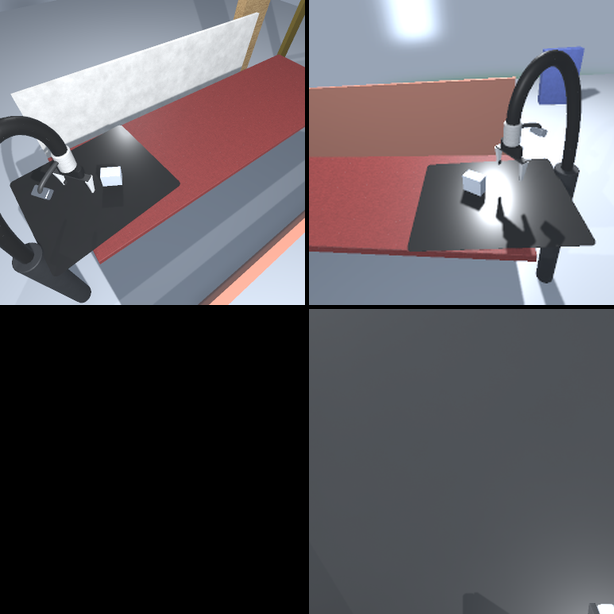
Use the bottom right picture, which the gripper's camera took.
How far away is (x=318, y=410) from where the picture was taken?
20.7 centimetres

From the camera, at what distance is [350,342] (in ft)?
0.642

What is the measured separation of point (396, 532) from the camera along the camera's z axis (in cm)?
22.7

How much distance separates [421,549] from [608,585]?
0.305 feet

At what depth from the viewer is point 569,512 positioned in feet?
0.717

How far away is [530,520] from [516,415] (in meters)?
0.051

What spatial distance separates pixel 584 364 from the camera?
19.4 centimetres

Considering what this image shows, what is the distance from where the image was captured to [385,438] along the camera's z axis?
21.0 cm

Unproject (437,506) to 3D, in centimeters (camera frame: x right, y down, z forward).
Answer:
(-1.1, 2.1, 22.1)

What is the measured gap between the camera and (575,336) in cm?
19.0

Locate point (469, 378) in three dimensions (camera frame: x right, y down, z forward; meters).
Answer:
(0.003, -0.035, 0.198)

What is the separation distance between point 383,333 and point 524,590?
13.8 centimetres

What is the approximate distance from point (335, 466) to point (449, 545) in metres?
0.065

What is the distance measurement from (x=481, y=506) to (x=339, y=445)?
7.0cm

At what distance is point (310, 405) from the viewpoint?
0.206m

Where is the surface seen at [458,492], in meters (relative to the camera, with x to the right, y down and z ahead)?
(-0.001, 0.014, 0.218)

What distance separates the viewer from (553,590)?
9.22 inches
